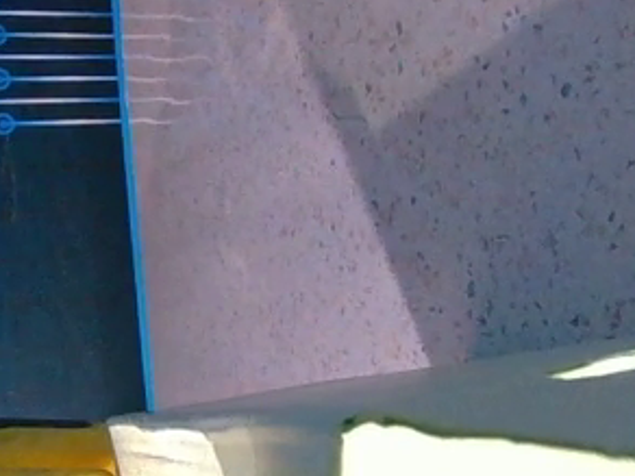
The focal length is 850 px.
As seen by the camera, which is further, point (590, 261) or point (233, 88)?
point (233, 88)

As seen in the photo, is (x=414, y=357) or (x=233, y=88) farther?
(x=233, y=88)

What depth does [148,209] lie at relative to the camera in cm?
62.1

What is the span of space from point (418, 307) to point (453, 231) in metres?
0.032

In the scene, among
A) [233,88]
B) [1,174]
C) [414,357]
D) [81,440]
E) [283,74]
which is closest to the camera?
[81,440]

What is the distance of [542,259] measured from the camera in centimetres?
20.4

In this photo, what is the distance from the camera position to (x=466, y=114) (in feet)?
0.758

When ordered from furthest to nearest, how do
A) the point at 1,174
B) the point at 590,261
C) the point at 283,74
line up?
the point at 1,174
the point at 283,74
the point at 590,261

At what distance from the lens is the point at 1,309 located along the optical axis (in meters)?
0.692

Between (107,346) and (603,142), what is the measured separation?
0.600 metres

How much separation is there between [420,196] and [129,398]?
0.529 m

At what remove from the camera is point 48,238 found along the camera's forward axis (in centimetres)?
71.1

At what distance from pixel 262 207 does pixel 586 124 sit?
0.217 m

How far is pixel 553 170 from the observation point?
19.9 cm

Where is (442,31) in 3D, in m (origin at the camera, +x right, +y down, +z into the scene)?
(0.035, -0.057, 0.240)

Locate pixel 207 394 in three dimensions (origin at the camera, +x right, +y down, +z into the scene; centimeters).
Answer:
(-6.5, 9.3, 50.2)

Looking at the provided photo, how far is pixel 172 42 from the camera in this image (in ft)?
1.716

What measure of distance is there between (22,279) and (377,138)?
0.501 metres

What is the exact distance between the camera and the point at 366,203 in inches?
11.41

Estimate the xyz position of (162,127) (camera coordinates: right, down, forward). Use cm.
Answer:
(-10.3, -7.3, 56.5)

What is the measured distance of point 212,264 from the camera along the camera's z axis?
0.472m

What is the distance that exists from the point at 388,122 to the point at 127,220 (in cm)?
50.2

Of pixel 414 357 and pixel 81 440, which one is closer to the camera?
pixel 81 440
